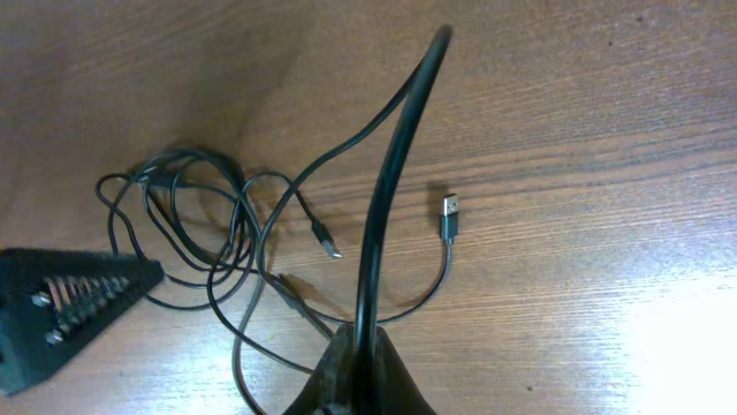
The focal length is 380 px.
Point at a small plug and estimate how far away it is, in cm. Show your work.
Pixel: (320, 231)
Opposite edges: (314, 221), (338, 258)
Size in pixels = √((338 − 314)² + (258 − 221)²) = 44 px
Physical size ≈ 3.4 cm
Distance from the camera = focal length × physical size / size in pixels = 380 × 3.4 / 44 = 29.4 cm
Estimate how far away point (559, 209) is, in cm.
24.2
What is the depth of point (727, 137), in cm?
21.3
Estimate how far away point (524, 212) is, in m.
0.25
